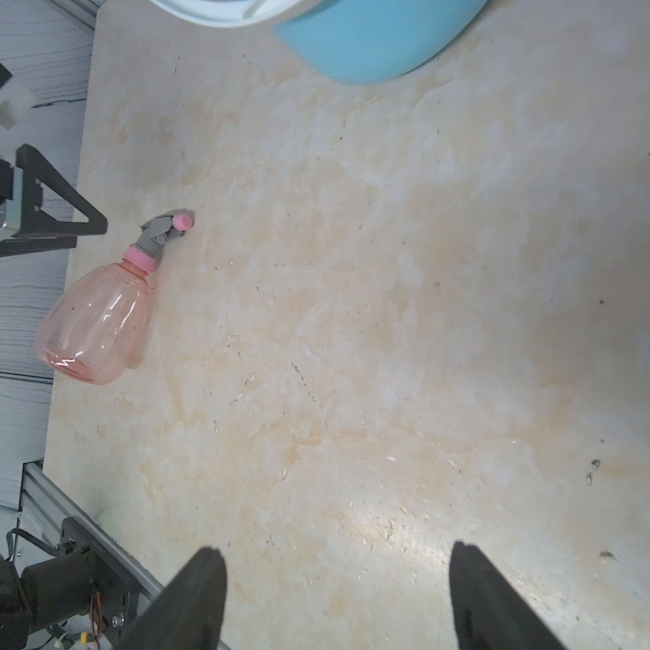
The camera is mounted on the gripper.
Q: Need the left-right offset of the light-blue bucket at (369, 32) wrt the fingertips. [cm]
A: right: 1.4 cm
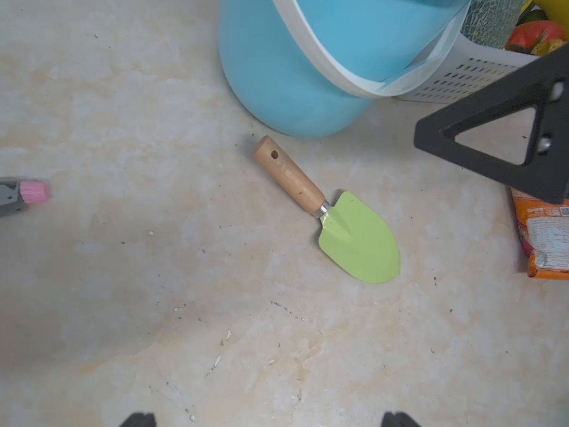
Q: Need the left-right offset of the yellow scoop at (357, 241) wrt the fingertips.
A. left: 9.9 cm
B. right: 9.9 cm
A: B.
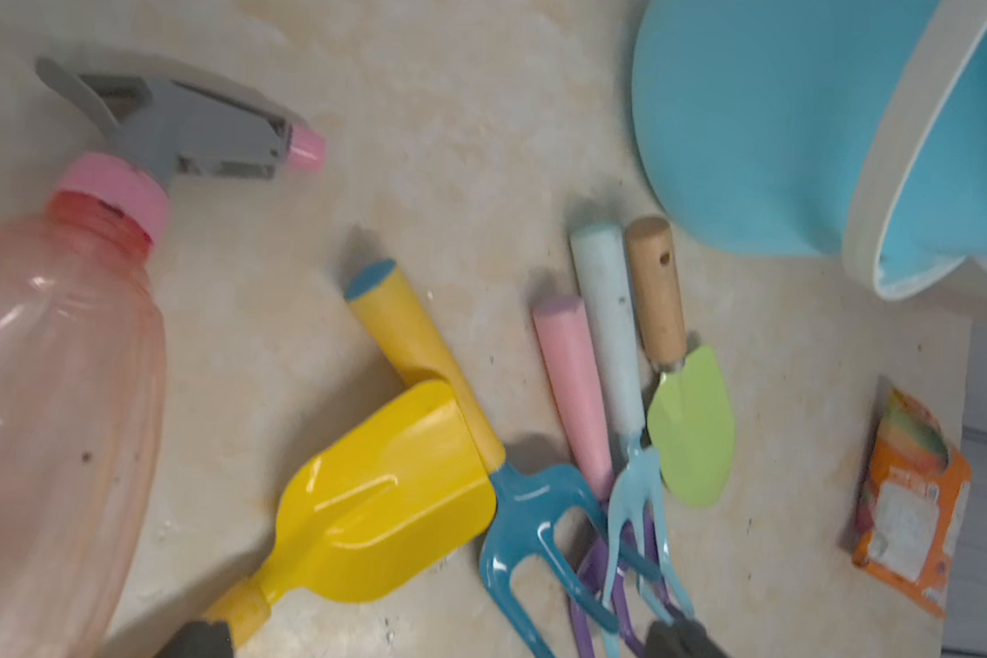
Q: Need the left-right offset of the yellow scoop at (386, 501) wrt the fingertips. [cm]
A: left: 1.4 cm
